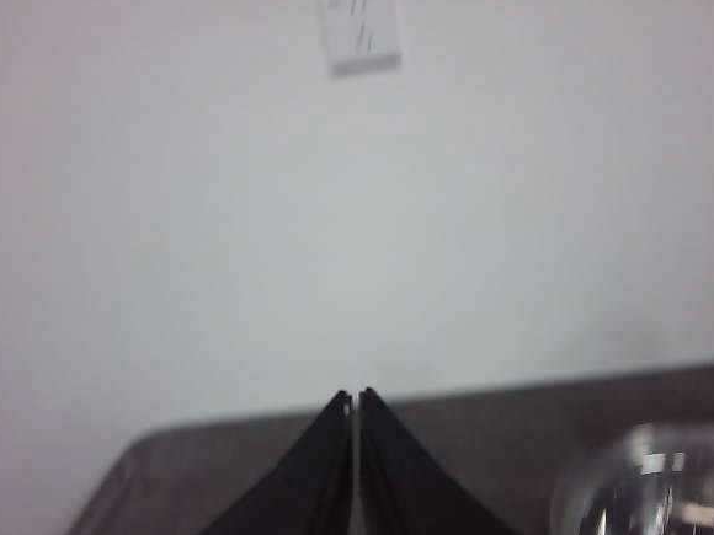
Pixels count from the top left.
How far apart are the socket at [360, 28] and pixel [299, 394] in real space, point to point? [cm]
50.4
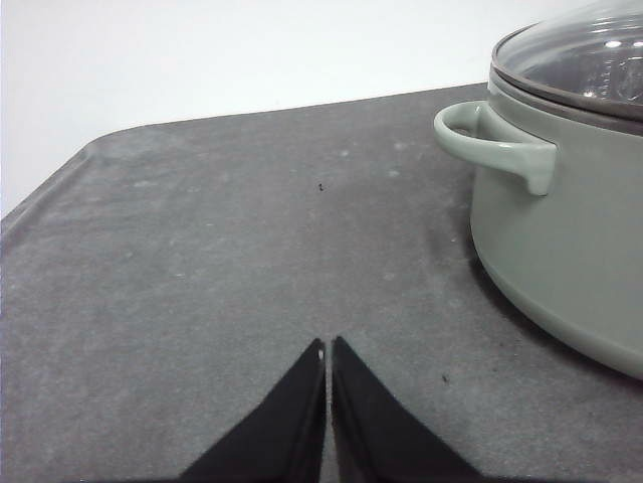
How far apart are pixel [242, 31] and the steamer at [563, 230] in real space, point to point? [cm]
58.8
